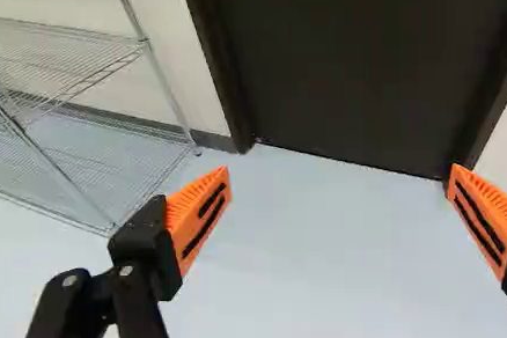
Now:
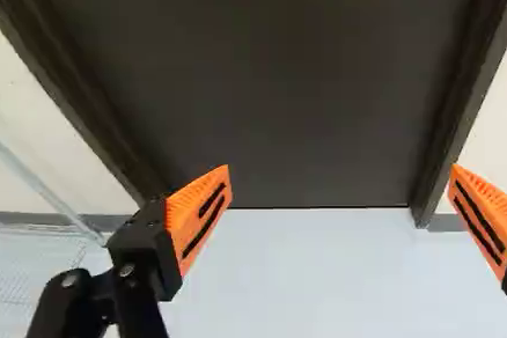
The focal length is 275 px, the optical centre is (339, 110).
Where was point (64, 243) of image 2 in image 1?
[171, 147]
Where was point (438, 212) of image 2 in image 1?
hidden
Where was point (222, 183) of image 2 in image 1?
on the gripper
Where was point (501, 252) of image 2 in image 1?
on the gripper
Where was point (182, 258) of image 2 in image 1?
on the gripper
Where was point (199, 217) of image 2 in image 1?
on the gripper
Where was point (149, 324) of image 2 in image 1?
on the gripper
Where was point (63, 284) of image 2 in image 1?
on the gripper
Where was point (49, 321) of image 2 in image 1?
on the gripper
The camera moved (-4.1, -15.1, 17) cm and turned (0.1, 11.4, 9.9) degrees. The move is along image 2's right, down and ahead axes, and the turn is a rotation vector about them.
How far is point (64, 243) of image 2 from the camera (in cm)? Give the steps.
In image 1: (171, 147)
Lens distortion: too large to triangulate
Depth ≈ 95.2 cm
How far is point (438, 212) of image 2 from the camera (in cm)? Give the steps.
In image 1: hidden, so can't triangulate
Depth ≈ 96.9 cm
